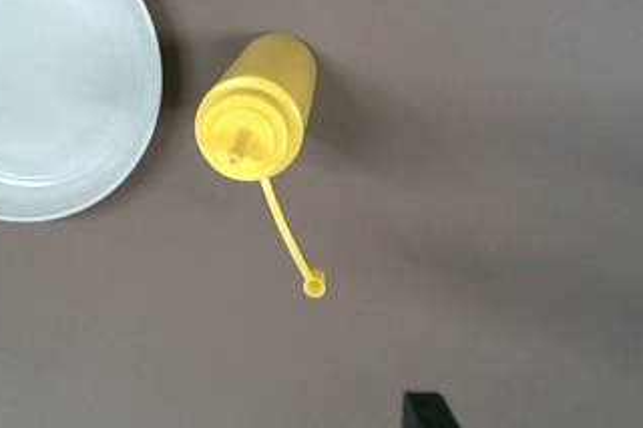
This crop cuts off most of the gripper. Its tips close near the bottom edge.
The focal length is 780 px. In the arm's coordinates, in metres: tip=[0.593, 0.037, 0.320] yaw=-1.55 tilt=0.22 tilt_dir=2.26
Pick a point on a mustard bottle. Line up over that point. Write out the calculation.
Mustard bottle: pixel (260, 101)
Spot straight below the gripper: (271, 166)
Error right in the picture ≈ -0.005 m
Error up in the picture ≈ 0.027 m
Picture right, in the arm's axes = (cos(yaw), sin(yaw)) = (cos(-1.55), sin(-1.55)) = (0.021, -1.000)
Picture up, in the arm's axes = (-sin(yaw), cos(yaw)) = (1.000, 0.021)
Move = error right × picture right + error up × picture up = -0.005 × (0.021, -1.000) + 0.027 × (1.000, 0.021) = (0.027, 0.006) m
New position = tip + move = (0.593, 0.037) + (0.027, 0.006) = (0.620, 0.043) m
Distance to move = √(0.027² + 0.006²) = 0.028 m
Lined up before the move (within 0.02 m)? 0.028 ≥ 0.02, so no
